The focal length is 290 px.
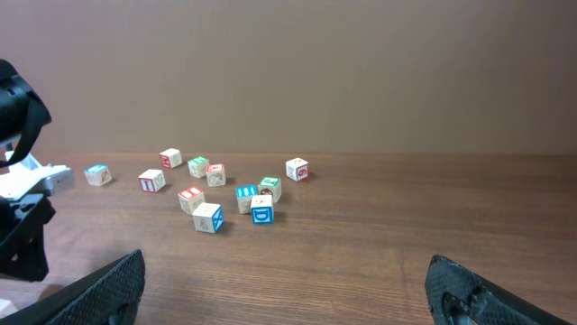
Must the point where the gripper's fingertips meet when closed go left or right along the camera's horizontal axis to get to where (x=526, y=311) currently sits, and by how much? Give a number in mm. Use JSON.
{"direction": "right", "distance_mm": 50}

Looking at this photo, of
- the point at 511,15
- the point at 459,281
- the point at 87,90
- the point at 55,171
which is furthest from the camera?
the point at 87,90

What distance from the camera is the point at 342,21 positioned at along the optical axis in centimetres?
51.9

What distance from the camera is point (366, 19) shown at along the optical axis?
512 mm

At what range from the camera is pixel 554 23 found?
1.559 feet

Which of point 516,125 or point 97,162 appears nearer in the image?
point 516,125

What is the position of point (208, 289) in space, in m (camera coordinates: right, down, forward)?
(-0.084, 0.139, 0.318)

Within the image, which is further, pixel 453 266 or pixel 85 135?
pixel 85 135

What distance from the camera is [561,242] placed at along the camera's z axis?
34.7cm

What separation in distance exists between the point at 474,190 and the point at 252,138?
0.428 m

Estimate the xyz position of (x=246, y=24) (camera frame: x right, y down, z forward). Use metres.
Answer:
(-0.074, -0.256, 0.546)

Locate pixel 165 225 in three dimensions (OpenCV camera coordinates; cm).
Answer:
(-17.7, 9.4, 42.8)

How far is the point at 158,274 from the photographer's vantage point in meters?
0.341

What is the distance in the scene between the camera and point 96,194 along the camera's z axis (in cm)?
52.8

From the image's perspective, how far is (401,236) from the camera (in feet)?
1.229

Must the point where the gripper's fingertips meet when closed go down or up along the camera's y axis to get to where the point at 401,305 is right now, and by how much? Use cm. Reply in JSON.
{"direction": "down", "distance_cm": 10.6}

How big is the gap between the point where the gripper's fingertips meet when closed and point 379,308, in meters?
0.235

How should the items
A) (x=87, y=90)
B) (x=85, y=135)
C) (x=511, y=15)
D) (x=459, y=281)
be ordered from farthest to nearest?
(x=85, y=135)
(x=87, y=90)
(x=511, y=15)
(x=459, y=281)

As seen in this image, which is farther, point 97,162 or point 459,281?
point 97,162

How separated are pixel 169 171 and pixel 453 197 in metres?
0.516

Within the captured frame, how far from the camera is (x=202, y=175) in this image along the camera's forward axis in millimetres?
561

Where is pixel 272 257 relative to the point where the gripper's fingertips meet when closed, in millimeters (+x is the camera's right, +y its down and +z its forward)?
(-16, 82, 259)

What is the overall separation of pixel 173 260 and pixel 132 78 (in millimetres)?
445

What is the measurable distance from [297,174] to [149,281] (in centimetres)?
28.1

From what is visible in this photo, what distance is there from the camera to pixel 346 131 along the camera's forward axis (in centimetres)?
60.8

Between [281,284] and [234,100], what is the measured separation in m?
0.410

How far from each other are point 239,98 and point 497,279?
51.1 centimetres
